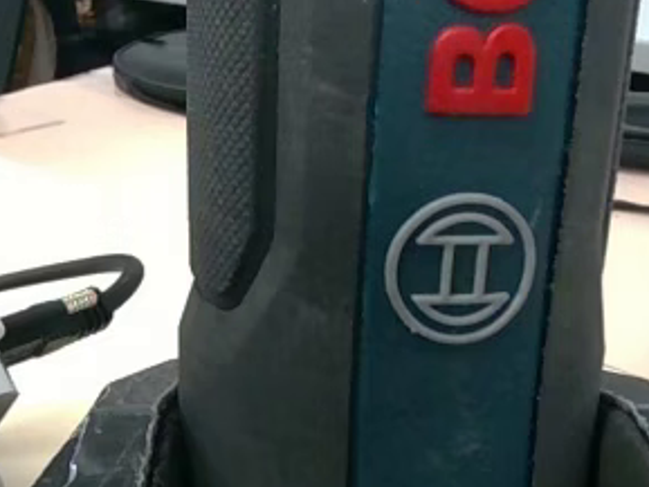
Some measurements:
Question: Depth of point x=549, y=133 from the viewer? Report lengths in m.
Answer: About 0.065 metres.

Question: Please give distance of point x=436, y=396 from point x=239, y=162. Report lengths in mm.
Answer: About 23 millimetres.

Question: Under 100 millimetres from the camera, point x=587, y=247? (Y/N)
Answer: Y.

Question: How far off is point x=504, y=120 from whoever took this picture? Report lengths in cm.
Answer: About 6.4 centimetres.

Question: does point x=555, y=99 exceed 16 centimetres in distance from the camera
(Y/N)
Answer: N.

